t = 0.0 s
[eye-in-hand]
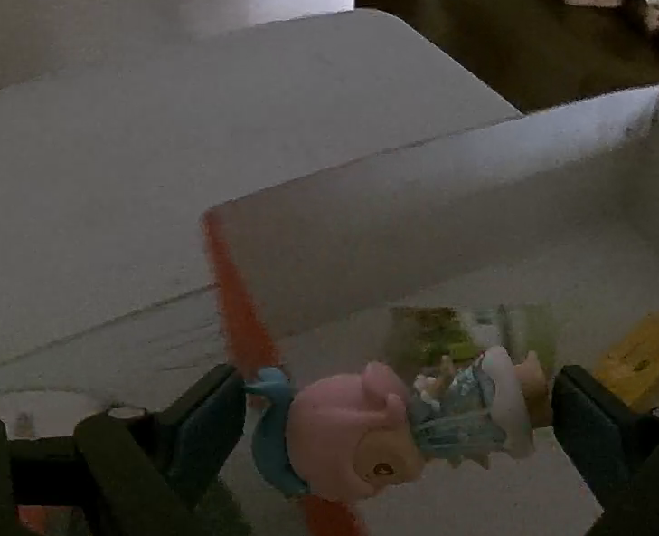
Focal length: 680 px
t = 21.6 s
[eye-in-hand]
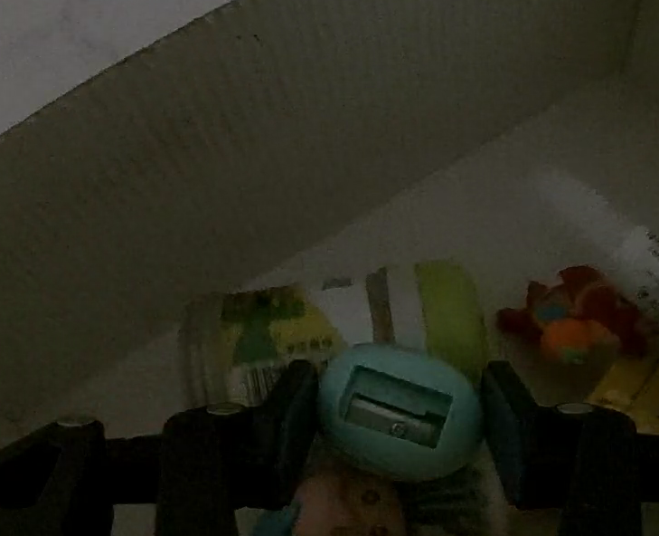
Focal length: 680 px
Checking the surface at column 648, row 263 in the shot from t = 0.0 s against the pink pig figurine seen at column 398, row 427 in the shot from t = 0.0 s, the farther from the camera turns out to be the surface at column 648, row 263 in the shot from t = 0.0 s.
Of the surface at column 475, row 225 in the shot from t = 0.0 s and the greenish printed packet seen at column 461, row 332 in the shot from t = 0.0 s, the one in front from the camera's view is the greenish printed packet seen at column 461, row 332 in the shot from t = 0.0 s.
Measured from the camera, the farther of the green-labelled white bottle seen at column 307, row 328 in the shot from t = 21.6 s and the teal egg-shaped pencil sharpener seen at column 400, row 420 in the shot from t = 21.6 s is the green-labelled white bottle.
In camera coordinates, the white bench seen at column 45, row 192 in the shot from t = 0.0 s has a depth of 456 mm.
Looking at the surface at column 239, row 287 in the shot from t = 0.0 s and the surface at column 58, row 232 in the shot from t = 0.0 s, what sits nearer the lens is the surface at column 239, row 287 in the shot from t = 0.0 s.
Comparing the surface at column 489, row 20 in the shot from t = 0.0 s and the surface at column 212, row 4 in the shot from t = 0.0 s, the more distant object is the surface at column 489, row 20 in the shot from t = 0.0 s.
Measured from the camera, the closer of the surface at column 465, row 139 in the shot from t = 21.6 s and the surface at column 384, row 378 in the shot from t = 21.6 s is the surface at column 384, row 378 in the shot from t = 21.6 s.
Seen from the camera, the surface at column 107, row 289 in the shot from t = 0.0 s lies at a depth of 400 mm.
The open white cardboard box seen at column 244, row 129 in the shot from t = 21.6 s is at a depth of 172 mm.
